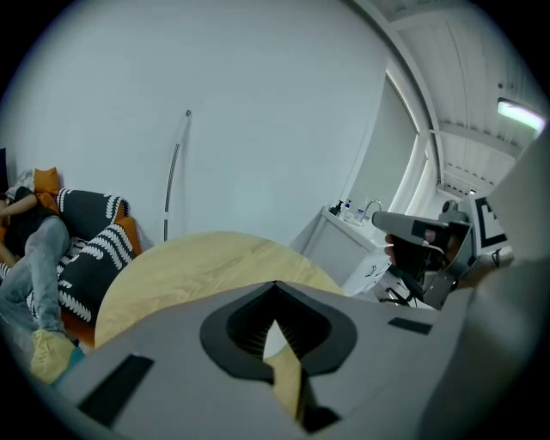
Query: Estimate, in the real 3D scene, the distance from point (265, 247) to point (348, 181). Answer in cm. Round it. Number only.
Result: 87
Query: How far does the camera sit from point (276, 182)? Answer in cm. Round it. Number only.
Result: 75
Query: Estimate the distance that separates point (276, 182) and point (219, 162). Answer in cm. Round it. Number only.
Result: 33
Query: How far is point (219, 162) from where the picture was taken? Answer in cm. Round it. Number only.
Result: 60
